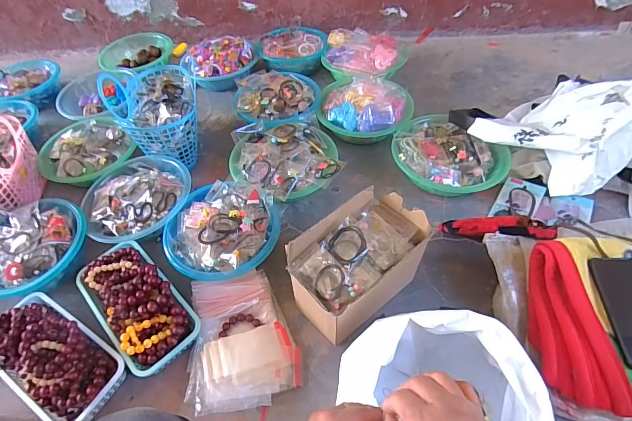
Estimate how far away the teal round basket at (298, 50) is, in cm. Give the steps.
Edges: (258, 50), (325, 50)
Physical size ≈ 20.6 cm
Size in the image = 325 − 258 = 67 px
Focal length ≈ 370 px
Depth = focal length × physical size ÷ size in the image = 370 × 20.6 ÷ 67 = 113.8 cm
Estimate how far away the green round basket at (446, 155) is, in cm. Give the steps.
Edges: (397, 131), (498, 184)
Physical size ≈ 25.8 cm
Size in the image = √((498 − 397)² + (184 − 131)²) = 114 px
Depth = focal length × physical size ÷ size in the image = 370 × 25.8 ÷ 114 = 83.7 cm
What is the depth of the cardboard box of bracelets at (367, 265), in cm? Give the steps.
Edges: (300, 311), (422, 210)
Physical size ≈ 26.7 cm
Size in the image = √((422 − 300)² + (311 − 210)²) = 158 px
Depth = focal length × physical size ÷ size in the image = 370 × 26.7 ÷ 158 = 62.5 cm
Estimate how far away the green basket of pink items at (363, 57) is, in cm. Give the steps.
Edges: (322, 57), (407, 56)
Physical size ≈ 24.5 cm
Size in the image = √((407 − 322)² + (57 − 56)²) = 85 px
Depth = focal length × physical size ÷ size in the image = 370 × 24.5 ÷ 85 = 106.6 cm
